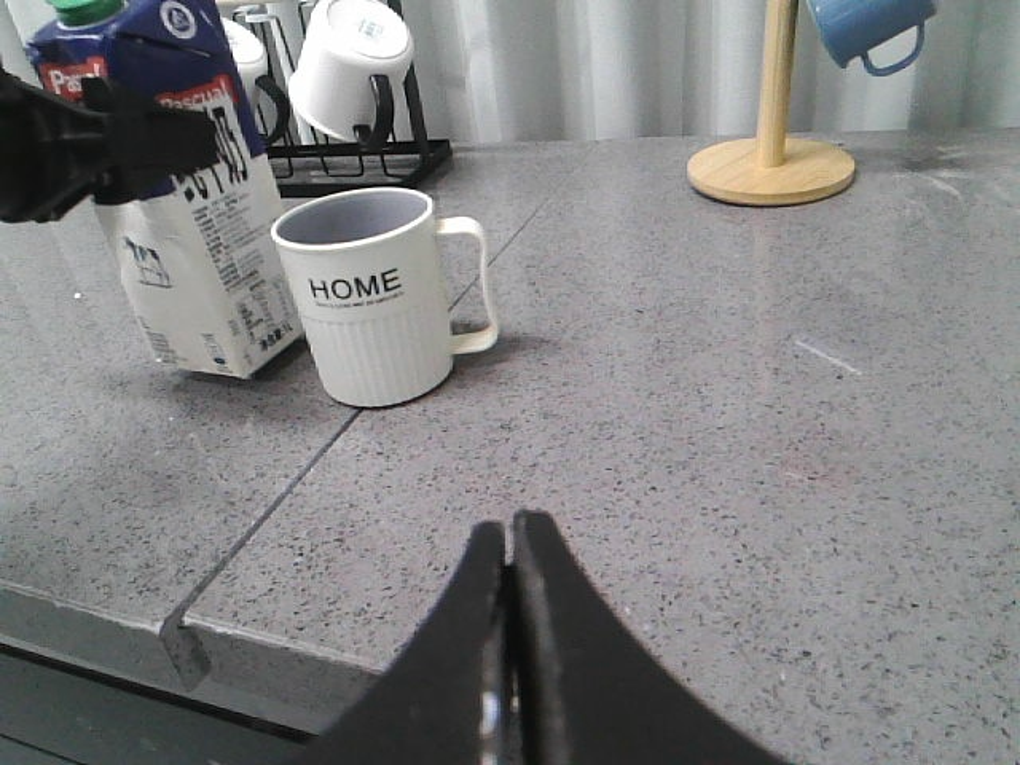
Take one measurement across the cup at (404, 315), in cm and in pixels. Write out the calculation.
Real span ≈ 11.5 cm
Edges: (362, 190), (430, 389)
Apparent span = √((430 − 362)² + (389 − 190)²) = 210 px
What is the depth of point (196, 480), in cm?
38.9
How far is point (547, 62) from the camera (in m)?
0.775
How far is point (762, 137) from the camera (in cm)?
62.0
